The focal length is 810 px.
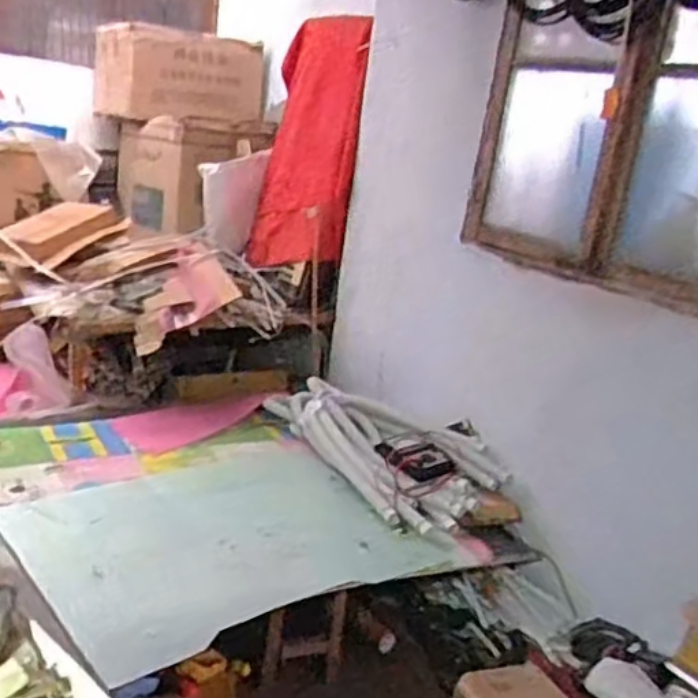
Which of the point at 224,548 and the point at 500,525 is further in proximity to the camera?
the point at 500,525

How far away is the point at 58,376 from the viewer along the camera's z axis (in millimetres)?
2210

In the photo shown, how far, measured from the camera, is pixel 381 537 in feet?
5.796

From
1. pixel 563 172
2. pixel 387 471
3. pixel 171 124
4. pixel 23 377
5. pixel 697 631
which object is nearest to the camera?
pixel 697 631

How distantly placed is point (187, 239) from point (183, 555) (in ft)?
3.622

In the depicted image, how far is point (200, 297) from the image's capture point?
2.083 metres

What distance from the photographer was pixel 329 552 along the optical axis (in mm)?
1706

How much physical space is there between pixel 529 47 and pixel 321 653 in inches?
52.51

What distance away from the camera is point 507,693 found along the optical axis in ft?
4.546

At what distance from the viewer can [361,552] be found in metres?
1.723

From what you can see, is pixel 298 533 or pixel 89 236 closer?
pixel 298 533

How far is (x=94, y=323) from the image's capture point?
6.892ft

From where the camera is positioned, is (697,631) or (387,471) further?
(387,471)

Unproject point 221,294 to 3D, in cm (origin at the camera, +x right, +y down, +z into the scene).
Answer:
(-33.7, -14.5, 212.6)

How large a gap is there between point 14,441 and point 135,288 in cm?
55.3

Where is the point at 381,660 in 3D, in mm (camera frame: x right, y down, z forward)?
(67, 658, 1749)

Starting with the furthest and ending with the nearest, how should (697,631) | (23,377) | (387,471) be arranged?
1. (23,377)
2. (387,471)
3. (697,631)

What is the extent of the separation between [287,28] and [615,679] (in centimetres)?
206.1

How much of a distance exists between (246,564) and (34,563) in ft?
1.328

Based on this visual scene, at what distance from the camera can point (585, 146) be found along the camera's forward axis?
1648 millimetres

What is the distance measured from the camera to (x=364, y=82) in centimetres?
223.6

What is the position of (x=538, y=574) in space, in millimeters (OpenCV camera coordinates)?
(420, 500, 1854)

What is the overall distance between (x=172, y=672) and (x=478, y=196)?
4.058ft
